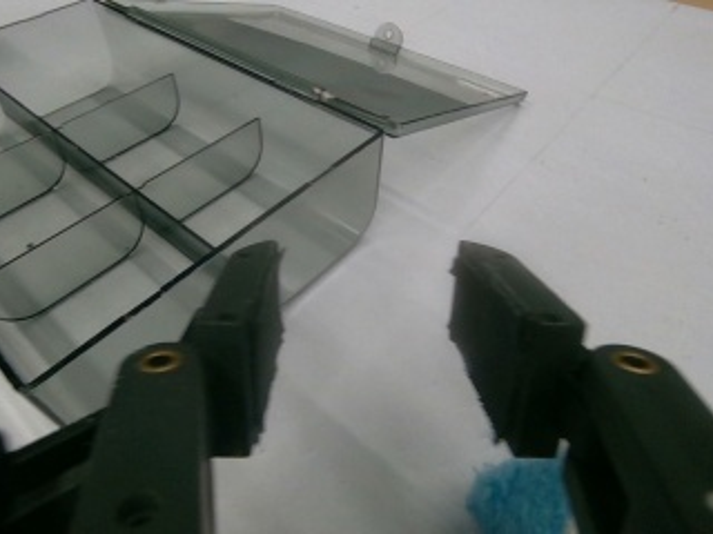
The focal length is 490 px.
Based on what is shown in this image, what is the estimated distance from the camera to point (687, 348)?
0.159 metres

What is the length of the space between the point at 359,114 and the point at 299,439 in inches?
4.15

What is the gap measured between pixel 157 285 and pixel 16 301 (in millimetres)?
46

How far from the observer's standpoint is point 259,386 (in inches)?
3.12

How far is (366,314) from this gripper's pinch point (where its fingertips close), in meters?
0.051

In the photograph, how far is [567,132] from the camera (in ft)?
0.778

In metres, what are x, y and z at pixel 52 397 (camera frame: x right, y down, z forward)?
(-0.064, 0.027, 0.097)

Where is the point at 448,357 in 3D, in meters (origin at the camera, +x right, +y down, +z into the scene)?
(0.029, 0.028, 0.154)

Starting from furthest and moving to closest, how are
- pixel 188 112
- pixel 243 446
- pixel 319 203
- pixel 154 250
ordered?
pixel 188 112 → pixel 154 250 → pixel 319 203 → pixel 243 446

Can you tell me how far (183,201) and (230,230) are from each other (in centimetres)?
2.1

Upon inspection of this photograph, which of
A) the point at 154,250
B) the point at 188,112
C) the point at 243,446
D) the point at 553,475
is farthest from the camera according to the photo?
the point at 188,112

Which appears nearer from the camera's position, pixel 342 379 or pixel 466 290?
pixel 466 290

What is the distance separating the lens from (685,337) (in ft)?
0.531

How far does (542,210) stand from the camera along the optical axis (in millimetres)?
200

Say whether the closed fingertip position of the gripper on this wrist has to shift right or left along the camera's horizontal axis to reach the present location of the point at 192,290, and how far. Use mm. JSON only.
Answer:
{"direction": "left", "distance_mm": 42}

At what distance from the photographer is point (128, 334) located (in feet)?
0.351

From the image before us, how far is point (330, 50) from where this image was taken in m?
0.289

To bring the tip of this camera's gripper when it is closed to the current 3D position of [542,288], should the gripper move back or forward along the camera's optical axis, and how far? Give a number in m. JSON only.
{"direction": "back", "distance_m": 0.028}

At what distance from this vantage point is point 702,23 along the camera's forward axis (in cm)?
32.0

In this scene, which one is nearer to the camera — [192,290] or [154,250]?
[192,290]

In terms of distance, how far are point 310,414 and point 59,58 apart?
0.709 feet

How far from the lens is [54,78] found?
23.2 cm

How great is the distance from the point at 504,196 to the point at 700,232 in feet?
0.244

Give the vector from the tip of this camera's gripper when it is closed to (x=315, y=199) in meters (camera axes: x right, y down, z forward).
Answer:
(-0.015, -0.026, 0.029)

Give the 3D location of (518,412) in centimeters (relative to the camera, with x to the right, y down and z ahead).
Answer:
(2.6, 2.4, 7.9)

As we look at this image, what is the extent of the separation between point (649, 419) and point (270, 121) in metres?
0.173

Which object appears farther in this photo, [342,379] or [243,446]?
[342,379]
